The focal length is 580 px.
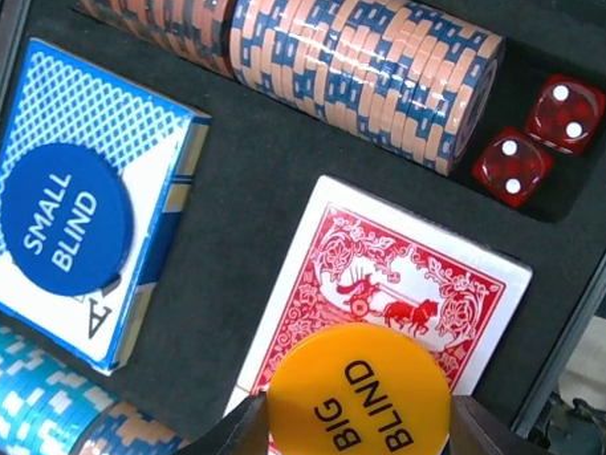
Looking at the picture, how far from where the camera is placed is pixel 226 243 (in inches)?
7.23

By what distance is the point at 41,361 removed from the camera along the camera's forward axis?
0.212 meters

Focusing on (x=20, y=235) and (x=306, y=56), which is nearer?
(x=306, y=56)

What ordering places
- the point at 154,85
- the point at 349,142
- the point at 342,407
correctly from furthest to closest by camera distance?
the point at 154,85 → the point at 349,142 → the point at 342,407

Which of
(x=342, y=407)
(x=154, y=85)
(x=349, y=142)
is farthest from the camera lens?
(x=154, y=85)

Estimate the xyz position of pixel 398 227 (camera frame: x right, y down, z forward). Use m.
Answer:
(0.027, 0.000, 0.159)

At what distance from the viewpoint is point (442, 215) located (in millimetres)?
158

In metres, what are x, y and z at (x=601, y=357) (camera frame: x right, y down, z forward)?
(0.107, 0.047, 0.193)

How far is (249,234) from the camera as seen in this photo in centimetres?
18.0

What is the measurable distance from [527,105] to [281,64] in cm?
7.0

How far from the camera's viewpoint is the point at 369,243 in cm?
16.2

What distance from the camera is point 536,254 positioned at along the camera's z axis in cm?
15.0

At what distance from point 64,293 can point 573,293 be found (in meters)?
0.157

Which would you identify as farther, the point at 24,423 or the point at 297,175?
the point at 24,423

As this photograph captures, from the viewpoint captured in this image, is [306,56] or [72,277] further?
[72,277]

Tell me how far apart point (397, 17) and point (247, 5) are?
40 mm

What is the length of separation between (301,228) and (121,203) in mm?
58

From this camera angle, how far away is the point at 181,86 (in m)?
0.187

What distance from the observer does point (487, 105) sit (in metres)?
0.165

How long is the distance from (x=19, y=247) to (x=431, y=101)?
142 mm

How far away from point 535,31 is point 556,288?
69 mm

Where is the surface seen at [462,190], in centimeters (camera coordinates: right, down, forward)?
(4.5, -1.0, 15.8)

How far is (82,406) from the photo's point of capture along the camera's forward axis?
0.201 metres
